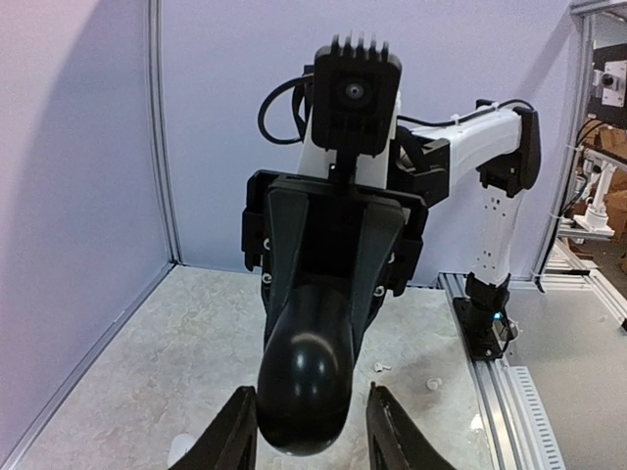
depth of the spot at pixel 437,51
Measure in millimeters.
approx. 609 mm
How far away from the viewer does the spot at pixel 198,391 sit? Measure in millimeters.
approx. 492 mm
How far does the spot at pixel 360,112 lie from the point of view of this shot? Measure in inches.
approx. 5.4 in
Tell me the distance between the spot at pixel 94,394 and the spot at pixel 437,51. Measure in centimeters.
approx. 94.4 cm
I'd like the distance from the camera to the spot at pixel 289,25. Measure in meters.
approx. 0.631 m
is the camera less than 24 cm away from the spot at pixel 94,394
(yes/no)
no
